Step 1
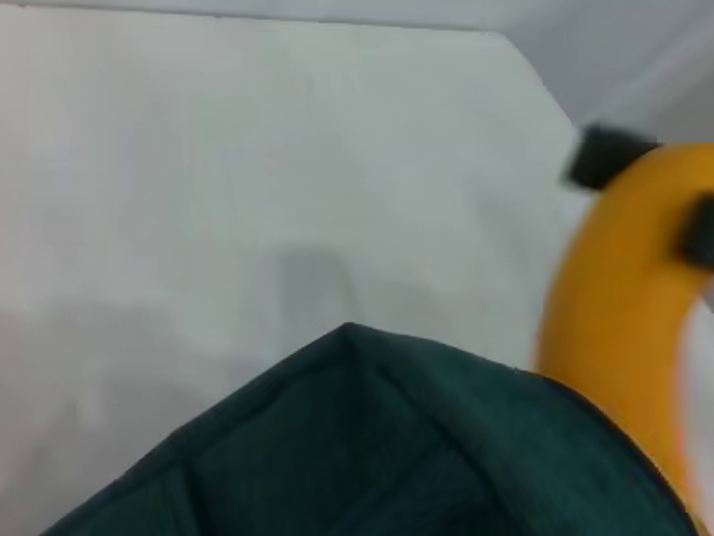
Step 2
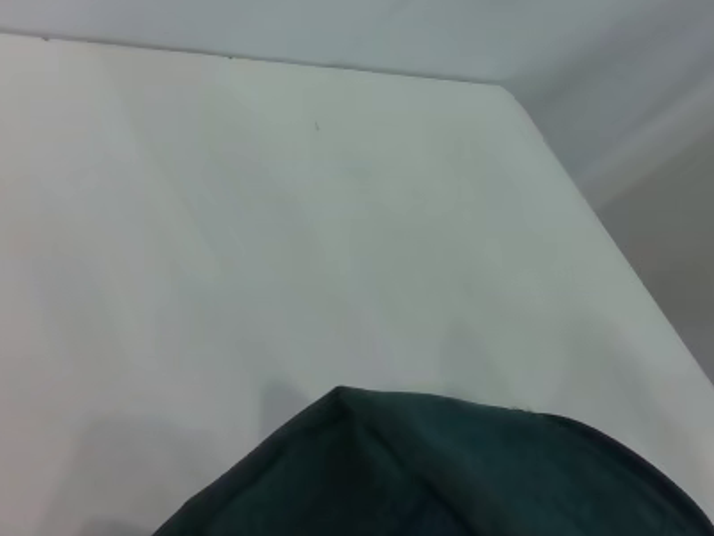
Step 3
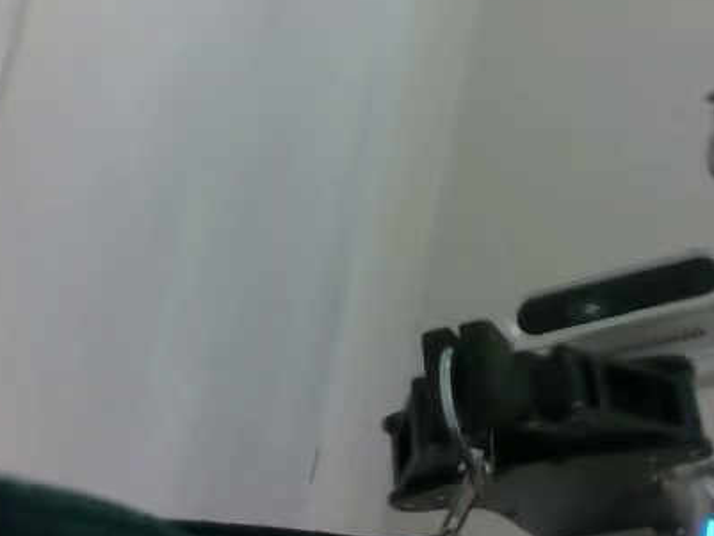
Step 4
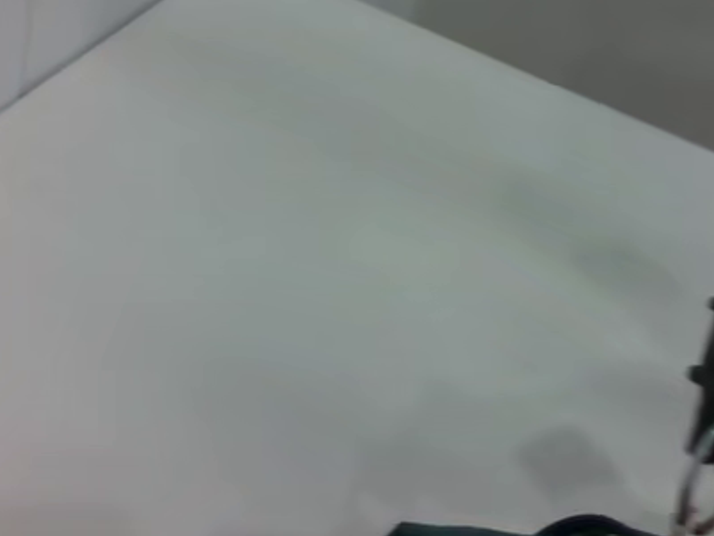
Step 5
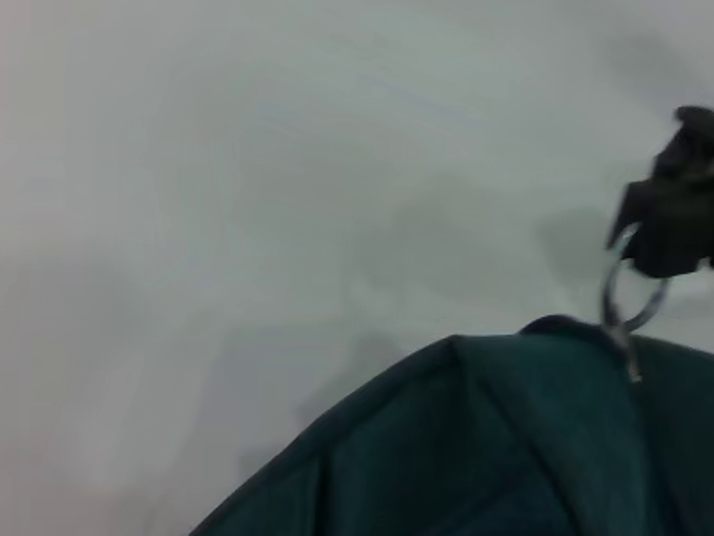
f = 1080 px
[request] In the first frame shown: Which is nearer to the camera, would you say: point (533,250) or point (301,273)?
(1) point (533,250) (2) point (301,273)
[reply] 2
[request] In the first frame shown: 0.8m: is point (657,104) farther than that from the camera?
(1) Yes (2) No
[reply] 1
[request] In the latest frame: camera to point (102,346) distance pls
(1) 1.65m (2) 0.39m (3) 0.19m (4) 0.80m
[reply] 2
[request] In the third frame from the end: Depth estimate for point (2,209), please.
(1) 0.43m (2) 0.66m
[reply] 2
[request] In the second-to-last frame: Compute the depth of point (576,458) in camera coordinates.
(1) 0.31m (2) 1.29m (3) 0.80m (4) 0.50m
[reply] 4
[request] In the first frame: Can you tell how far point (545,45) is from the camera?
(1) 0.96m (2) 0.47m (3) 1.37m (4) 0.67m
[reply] 1
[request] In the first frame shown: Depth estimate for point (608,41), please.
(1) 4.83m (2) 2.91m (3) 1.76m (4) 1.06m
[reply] 4
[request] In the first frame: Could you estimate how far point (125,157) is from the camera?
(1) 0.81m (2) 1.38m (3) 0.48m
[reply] 3
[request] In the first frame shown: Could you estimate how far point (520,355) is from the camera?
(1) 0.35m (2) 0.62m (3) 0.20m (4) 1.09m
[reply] 2
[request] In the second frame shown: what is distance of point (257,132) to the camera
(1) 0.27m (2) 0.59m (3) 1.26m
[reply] 2
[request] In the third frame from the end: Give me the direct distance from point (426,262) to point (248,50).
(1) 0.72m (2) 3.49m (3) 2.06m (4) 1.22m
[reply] 1
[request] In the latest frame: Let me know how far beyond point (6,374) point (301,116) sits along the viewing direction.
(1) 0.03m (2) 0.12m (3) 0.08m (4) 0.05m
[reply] 2
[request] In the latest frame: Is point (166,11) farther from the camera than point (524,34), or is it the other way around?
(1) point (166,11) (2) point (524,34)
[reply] 2
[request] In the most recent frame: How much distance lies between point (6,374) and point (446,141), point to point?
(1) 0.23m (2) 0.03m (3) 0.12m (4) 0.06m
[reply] 1
